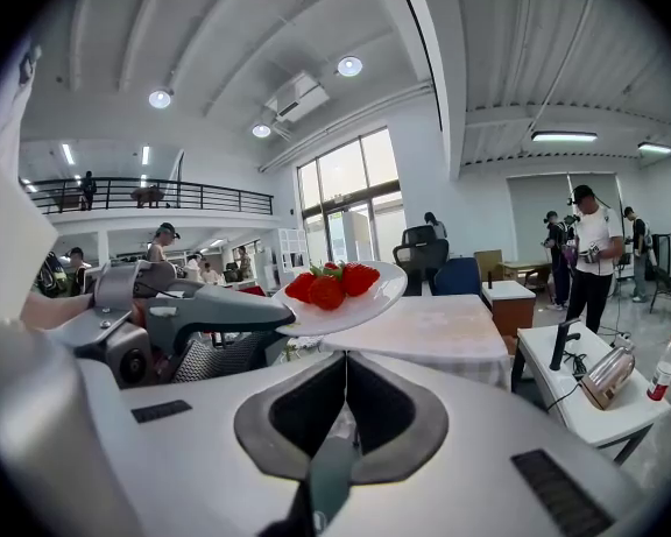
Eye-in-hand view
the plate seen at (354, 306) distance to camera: 14.8 centimeters.
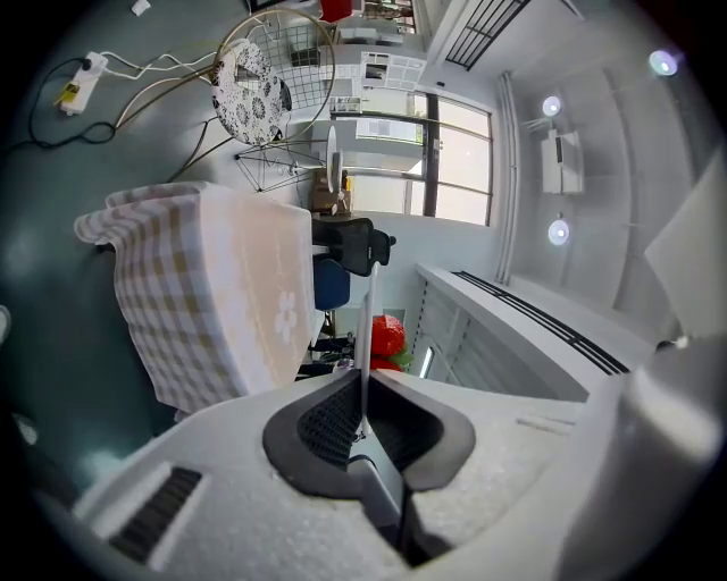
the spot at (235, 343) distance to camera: 27.4 centimeters.
